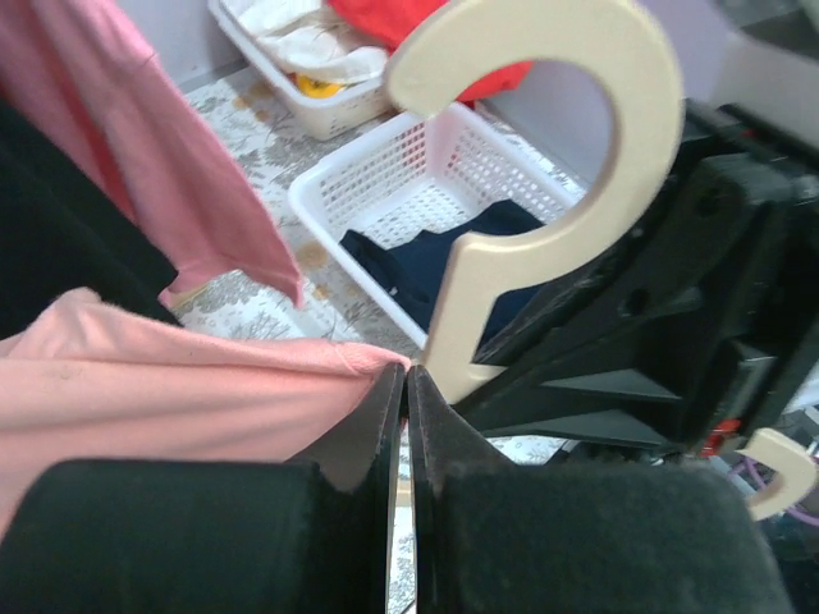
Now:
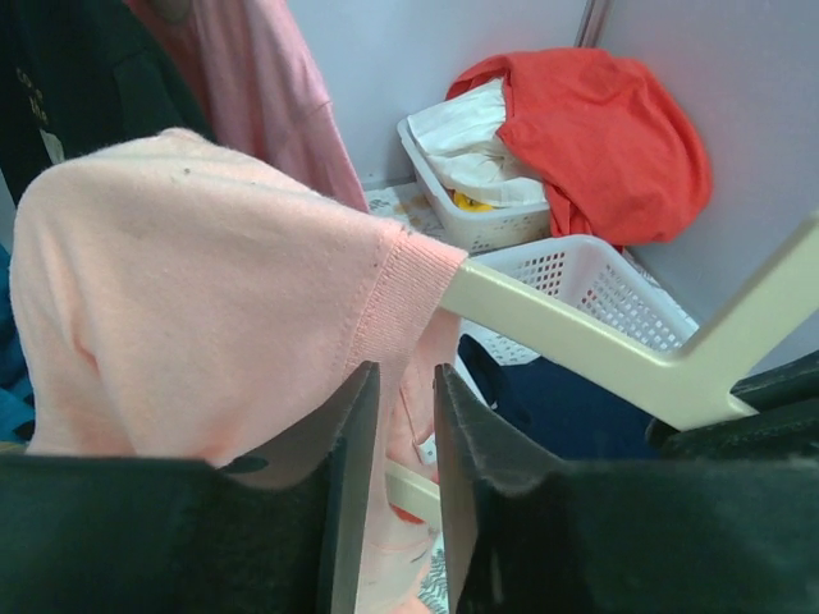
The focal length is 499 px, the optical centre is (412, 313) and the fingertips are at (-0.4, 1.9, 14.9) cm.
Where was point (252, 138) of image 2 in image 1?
[63, 98]
